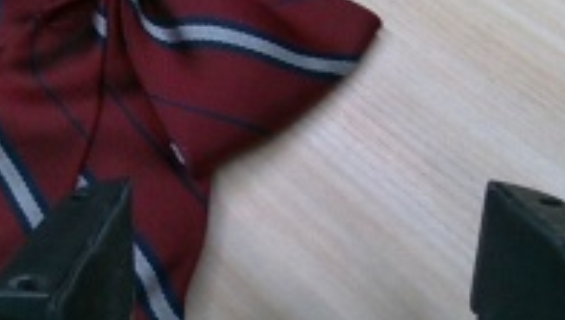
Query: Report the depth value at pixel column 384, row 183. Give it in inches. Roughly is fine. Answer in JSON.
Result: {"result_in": 5}
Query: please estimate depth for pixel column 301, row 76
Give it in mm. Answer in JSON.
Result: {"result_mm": 138}
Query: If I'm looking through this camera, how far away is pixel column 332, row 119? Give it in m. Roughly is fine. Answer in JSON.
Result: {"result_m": 0.14}
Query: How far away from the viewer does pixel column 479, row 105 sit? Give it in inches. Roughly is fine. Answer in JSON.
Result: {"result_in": 6}
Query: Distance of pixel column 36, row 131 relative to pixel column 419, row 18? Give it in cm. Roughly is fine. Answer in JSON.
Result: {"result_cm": 9}
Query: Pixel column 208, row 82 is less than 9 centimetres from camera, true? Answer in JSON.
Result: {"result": false}
